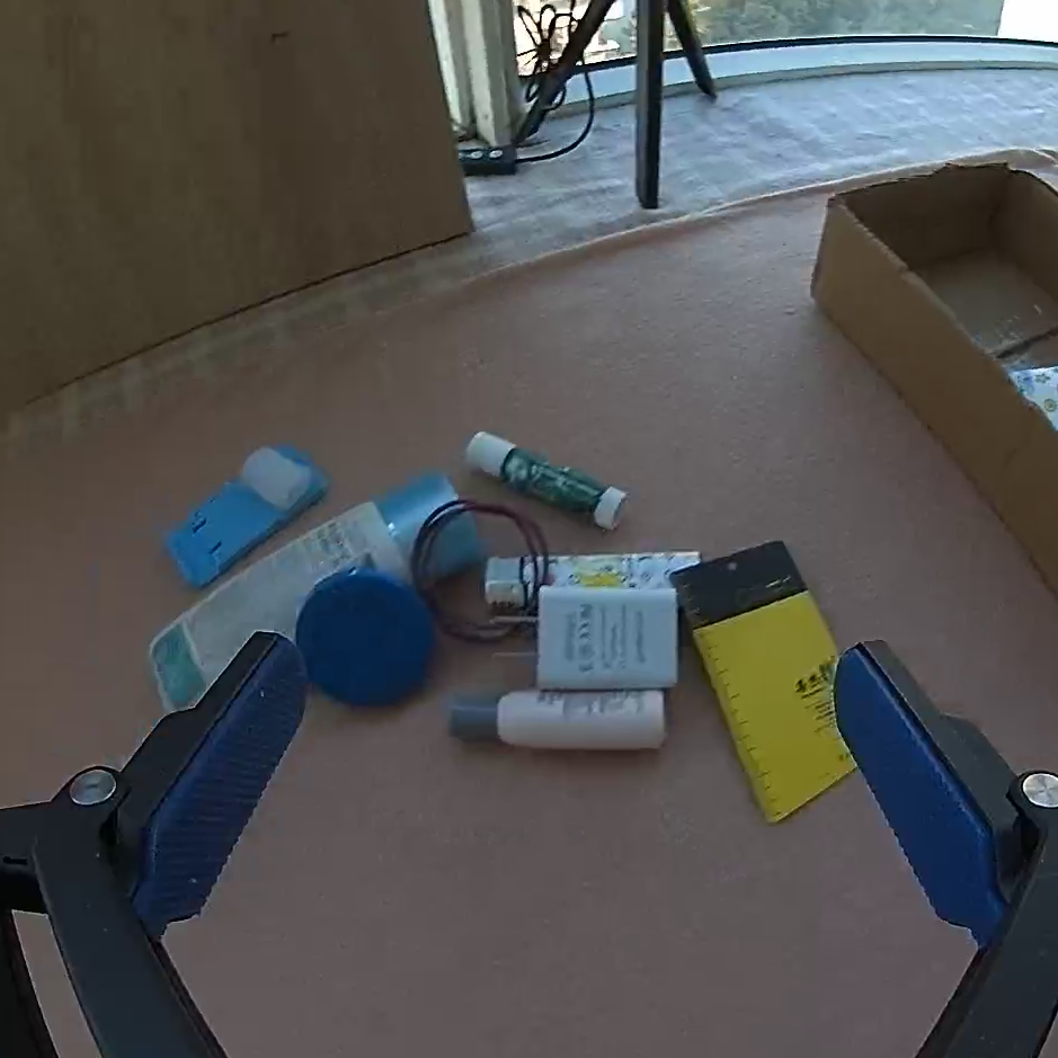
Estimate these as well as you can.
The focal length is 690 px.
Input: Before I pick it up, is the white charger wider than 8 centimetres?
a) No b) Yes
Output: a)
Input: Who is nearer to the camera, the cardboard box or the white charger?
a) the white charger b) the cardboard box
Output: a)
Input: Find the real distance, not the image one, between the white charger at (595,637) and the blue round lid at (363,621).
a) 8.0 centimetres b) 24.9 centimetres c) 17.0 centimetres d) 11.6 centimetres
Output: a)
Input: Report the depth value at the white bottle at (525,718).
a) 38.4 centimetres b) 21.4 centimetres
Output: b)
